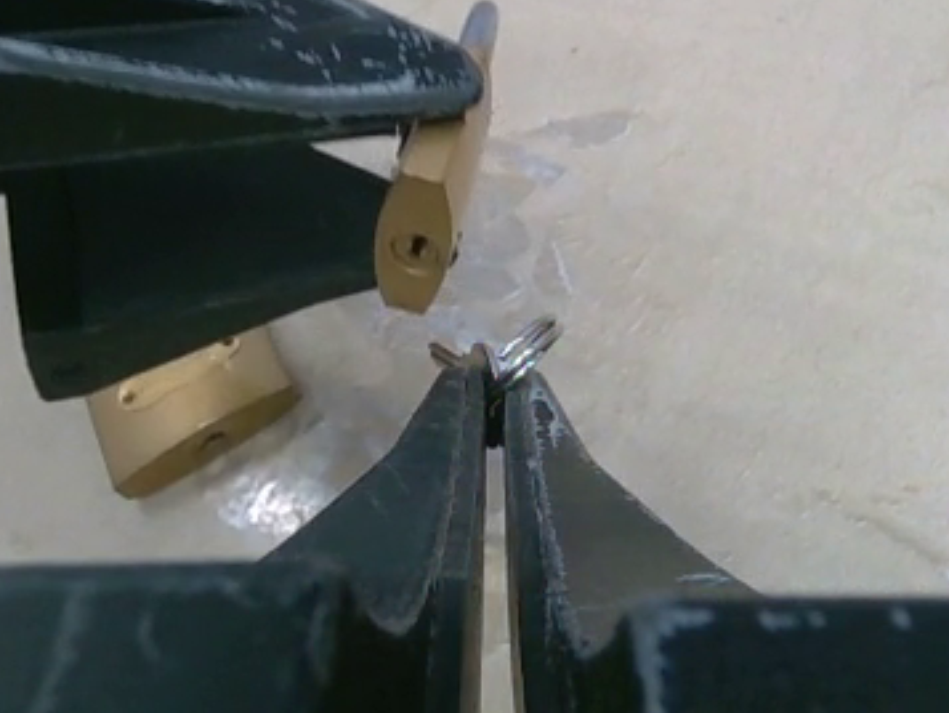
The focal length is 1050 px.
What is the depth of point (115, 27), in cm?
15.6
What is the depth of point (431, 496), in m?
0.10
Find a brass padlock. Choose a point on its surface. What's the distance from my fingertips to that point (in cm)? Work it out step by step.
Where the fingertips would meet: pixel (495, 395), depth ≈ 14.9 cm
Brass padlock: pixel (179, 413), depth ≈ 29.3 cm
Forward = object depth − fingertip depth = 29.3 − 14.9 = 14.4 cm
Right of the fingertips ≈ -9.0 cm
Down from the fingertips ≈ 2.3 cm
Straight-line distance = √(forward² + right² + down²) = √(14.4² + (-9.0)² + 2.3²) = 17.1 cm
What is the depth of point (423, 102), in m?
0.16
